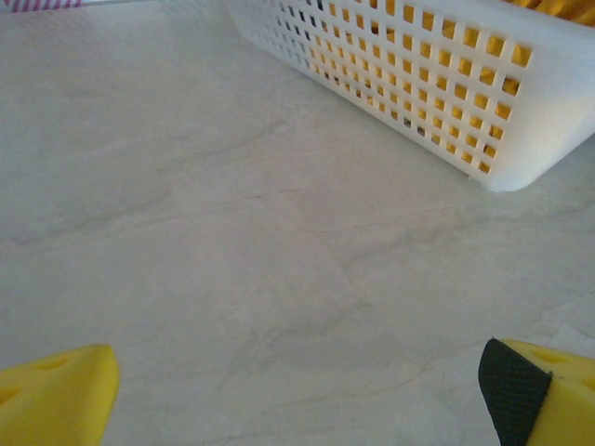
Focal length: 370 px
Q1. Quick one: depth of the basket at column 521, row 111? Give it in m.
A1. 0.149 m

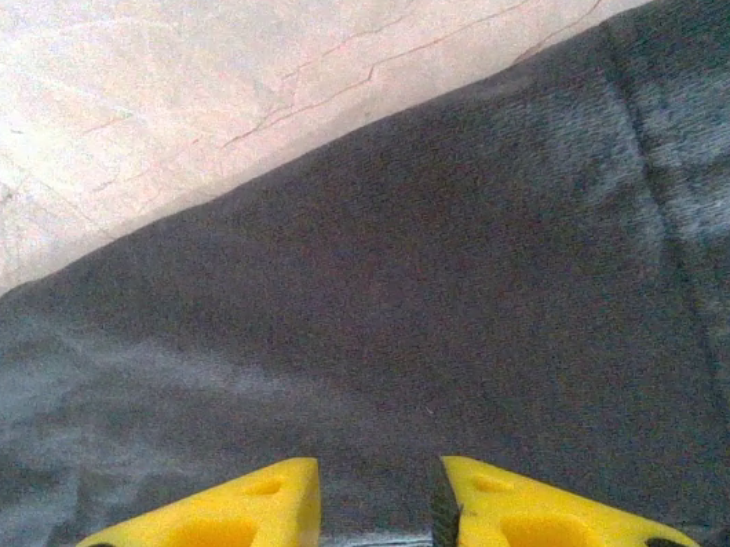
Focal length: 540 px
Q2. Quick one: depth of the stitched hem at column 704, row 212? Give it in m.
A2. 0.120 m

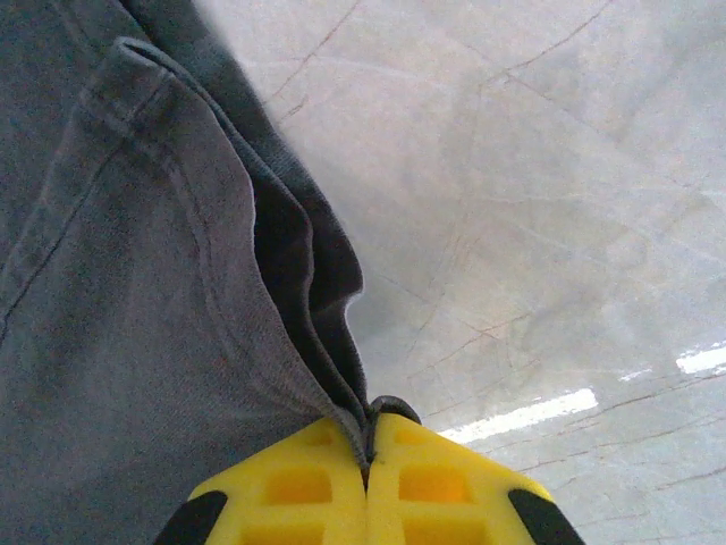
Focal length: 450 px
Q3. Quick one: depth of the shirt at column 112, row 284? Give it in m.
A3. 0.144 m

